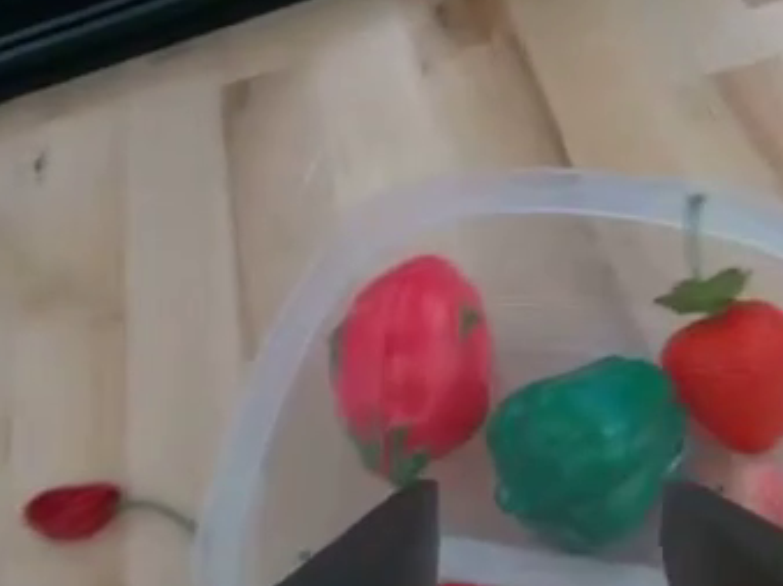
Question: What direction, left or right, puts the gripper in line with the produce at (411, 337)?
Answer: Left.

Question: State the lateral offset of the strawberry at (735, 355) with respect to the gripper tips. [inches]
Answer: Right 2.2 in.

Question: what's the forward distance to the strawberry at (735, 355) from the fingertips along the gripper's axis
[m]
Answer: 0.094 m.

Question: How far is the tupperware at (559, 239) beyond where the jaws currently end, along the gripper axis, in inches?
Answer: 7.0 in.

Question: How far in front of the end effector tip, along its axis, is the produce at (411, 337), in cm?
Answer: 10.3 cm.

